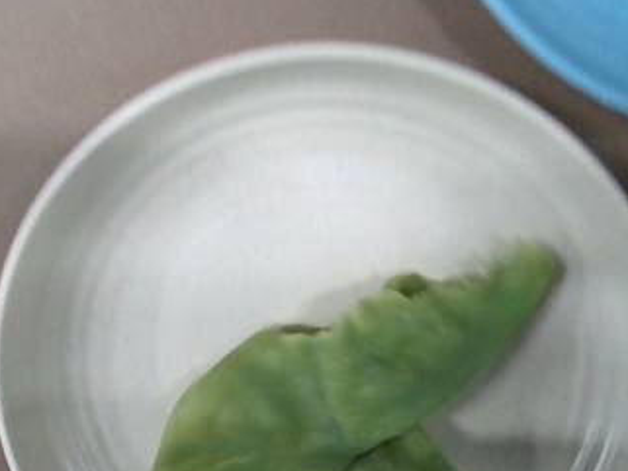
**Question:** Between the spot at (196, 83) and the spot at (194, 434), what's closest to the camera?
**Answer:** The spot at (196, 83)

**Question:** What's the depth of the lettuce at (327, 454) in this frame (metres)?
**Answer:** 0.231 m

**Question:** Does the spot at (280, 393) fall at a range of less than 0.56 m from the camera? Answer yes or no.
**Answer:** Yes

